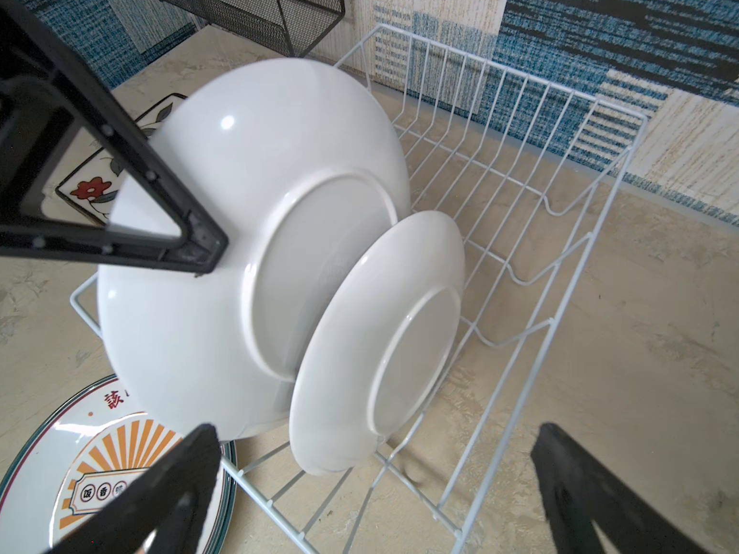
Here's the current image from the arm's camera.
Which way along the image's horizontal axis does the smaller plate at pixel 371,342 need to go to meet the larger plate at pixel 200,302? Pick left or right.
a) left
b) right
a) left

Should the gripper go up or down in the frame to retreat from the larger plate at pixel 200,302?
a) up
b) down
b) down

